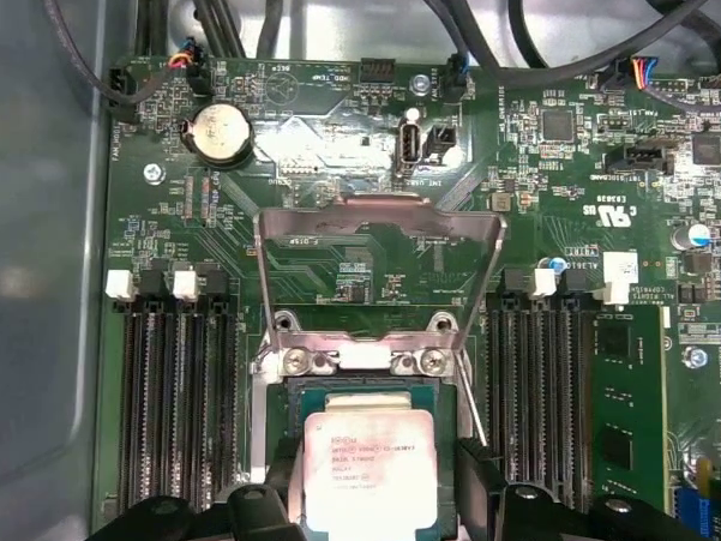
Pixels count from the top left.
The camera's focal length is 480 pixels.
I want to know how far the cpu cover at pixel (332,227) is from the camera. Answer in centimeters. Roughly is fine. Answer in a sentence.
Seen from the camera, the cpu cover at pixel (332,227) lies at a depth of 17 cm.
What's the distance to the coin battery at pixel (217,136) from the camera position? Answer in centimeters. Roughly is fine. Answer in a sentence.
The coin battery at pixel (217,136) sits 16 cm from the camera.
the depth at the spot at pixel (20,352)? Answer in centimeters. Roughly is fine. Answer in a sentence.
The camera is separated from the spot at pixel (20,352) by 12 cm.
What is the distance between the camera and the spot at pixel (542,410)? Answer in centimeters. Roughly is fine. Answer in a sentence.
From where the picture was taken, the spot at pixel (542,410) is about 17 cm away.
